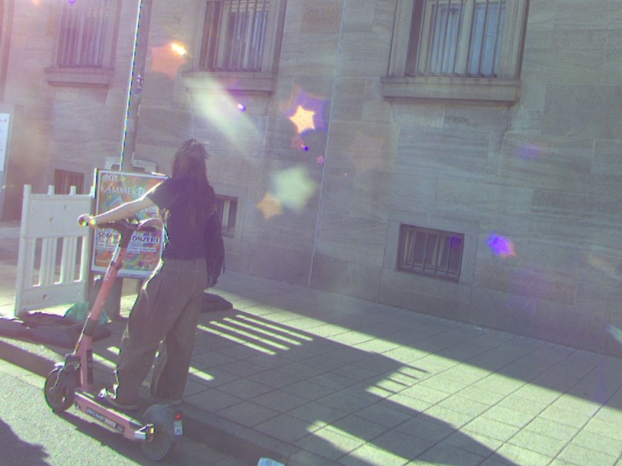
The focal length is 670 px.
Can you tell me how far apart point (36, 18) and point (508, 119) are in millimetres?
9007

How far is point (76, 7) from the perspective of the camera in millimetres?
11522

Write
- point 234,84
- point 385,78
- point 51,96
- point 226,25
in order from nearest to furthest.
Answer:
point 385,78 < point 234,84 < point 226,25 < point 51,96

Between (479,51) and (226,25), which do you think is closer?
(479,51)

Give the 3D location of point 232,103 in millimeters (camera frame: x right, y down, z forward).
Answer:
(-1063, -1729, 9292)

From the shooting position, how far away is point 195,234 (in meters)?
4.08

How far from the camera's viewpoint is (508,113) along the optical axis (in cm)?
696

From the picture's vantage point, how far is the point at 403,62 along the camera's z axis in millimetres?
7684

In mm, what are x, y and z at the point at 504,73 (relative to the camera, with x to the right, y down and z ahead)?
(2088, -1646, 6939)

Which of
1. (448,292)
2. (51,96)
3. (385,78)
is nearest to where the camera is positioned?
(448,292)

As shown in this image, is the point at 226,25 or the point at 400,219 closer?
the point at 400,219

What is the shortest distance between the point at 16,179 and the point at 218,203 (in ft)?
30.1

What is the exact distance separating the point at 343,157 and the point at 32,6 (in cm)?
729

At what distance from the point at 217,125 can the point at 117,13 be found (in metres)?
2.89

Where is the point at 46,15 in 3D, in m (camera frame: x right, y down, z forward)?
(-4.58, -3.65, 11.89)

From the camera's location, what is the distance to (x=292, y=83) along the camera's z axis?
8.70 meters

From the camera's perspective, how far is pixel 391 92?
303 inches

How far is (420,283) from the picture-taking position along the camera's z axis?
7556 mm

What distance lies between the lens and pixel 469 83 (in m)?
7.11

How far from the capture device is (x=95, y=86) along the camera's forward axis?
1093 cm

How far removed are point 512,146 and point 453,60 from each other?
4.64 ft

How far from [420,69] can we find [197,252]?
460cm

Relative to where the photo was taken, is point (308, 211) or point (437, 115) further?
point (308, 211)
